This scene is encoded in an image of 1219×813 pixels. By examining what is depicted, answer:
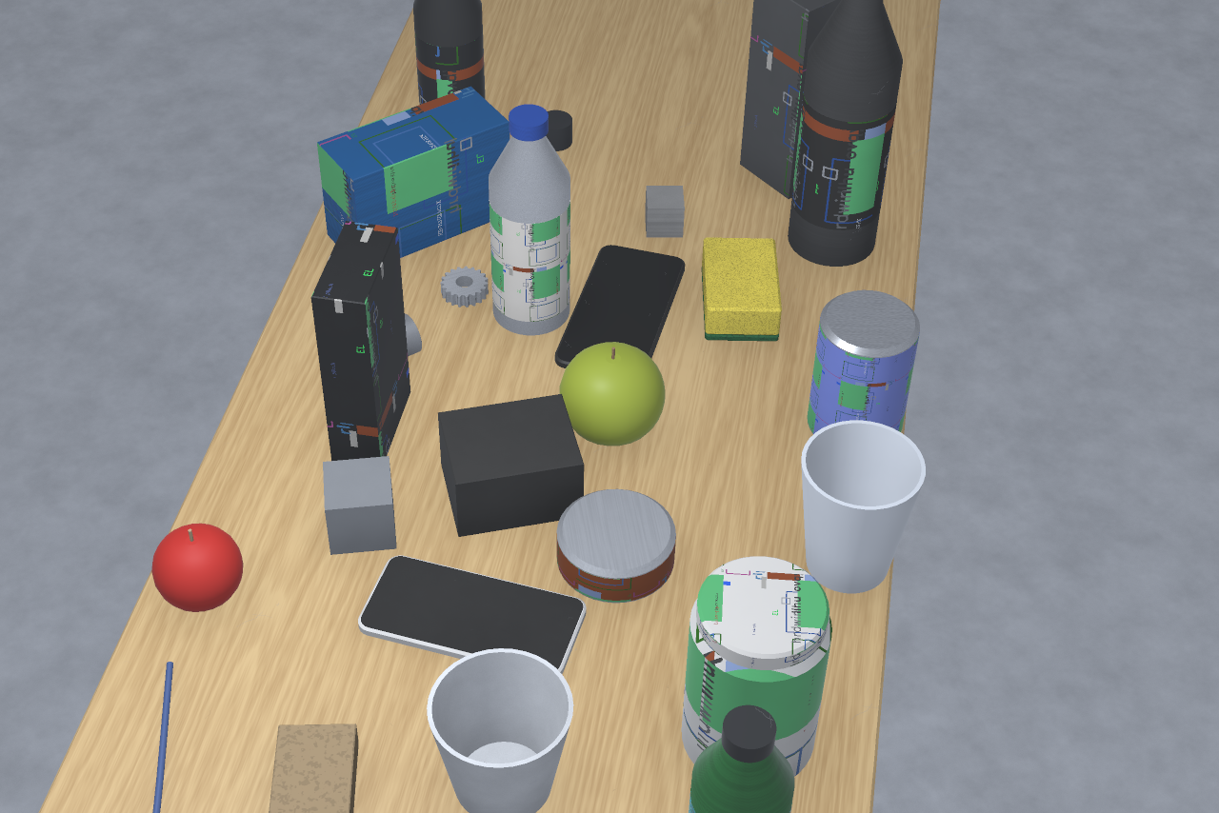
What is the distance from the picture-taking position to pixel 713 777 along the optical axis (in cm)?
103.9

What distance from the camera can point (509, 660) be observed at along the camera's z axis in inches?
46.00

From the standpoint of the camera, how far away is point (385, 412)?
4.510ft

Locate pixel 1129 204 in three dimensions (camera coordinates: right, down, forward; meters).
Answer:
(0.799, -0.311, 2.820)

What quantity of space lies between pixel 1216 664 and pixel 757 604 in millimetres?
1251

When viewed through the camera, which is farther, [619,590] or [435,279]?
[435,279]

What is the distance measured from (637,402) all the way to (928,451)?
44.84 inches

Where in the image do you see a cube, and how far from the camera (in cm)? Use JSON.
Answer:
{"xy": [359, 505], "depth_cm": 129.9}

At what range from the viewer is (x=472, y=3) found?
158.5cm

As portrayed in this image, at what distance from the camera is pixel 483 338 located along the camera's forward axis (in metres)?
1.498

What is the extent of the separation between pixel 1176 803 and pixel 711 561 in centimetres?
96.3

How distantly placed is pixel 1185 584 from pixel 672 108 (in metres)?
0.984

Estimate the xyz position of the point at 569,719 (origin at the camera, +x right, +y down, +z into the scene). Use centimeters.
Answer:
(-2.5, 19.2, 112.9)

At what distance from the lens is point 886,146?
150.2 centimetres

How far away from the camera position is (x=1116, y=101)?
9.895ft

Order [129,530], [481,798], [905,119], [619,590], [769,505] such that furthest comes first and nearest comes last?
[129,530] → [905,119] → [769,505] → [619,590] → [481,798]

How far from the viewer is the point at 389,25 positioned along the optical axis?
10.299 ft

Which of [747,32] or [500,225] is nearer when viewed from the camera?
[500,225]
